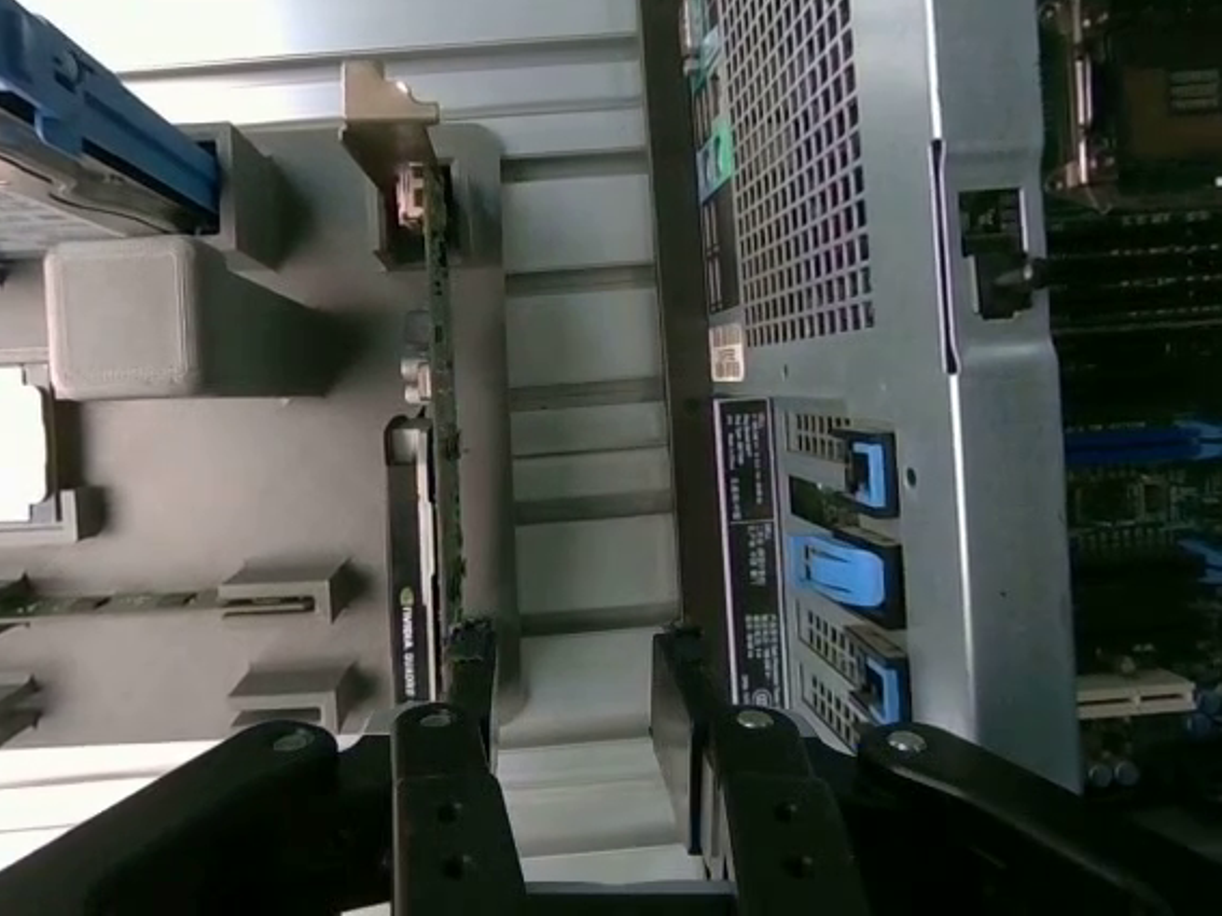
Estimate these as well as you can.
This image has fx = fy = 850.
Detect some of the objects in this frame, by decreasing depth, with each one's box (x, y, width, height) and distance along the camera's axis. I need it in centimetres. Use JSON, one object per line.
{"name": "gray plastic block", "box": [185, 123, 115, 149], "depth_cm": 27.1}
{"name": "gray plastic block", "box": [218, 565, 129, 58], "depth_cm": 26.9}
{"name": "gray plastic block", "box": [228, 668, 128, 65], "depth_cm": 26.8}
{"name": "gray plastic block", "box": [45, 237, 293, 164], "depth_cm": 15.0}

